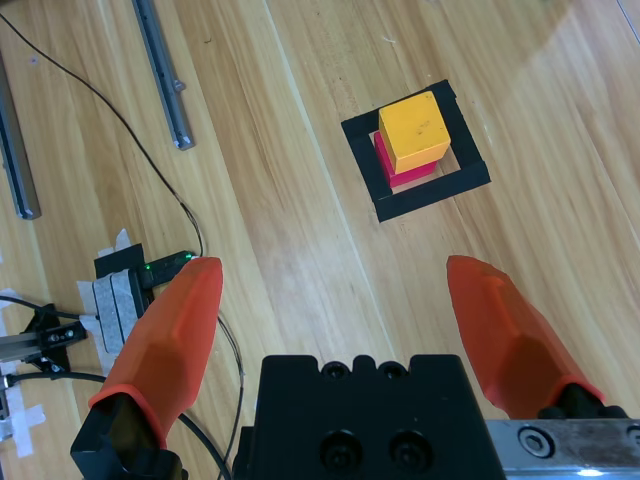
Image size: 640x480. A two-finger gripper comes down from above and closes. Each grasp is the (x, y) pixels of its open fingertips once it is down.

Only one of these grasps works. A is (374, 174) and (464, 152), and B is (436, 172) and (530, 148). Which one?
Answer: A

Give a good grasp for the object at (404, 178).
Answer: [[370, 153], [450, 126]]

